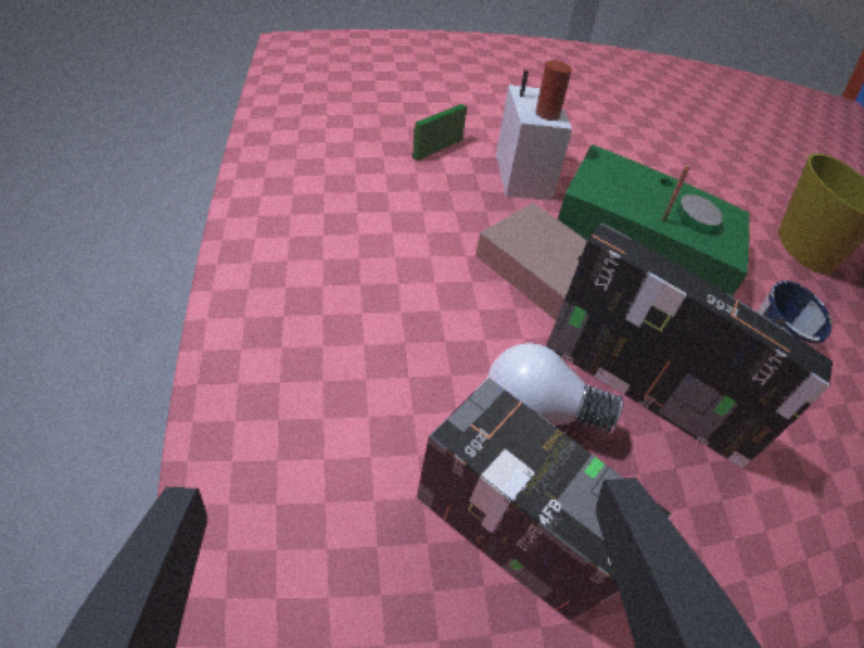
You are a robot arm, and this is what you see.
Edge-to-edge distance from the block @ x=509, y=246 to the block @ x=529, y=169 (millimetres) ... 37 millimetres
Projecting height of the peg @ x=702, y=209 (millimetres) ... 11 millimetres
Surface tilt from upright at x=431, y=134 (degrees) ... 0 deg
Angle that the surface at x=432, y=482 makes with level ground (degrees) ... 90 deg
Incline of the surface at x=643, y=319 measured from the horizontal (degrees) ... 90 deg
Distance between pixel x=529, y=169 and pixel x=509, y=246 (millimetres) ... 98 millimetres
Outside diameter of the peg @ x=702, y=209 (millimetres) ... 39 millimetres
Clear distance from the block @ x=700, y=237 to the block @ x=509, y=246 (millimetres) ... 13 millimetres
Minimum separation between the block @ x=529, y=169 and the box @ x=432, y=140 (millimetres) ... 37 millimetres
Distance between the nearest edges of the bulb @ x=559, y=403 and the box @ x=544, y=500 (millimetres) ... 20 millimetres
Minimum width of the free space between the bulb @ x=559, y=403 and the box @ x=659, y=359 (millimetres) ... 27 millimetres
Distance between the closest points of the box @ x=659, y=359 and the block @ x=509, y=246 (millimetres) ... 5 millimetres
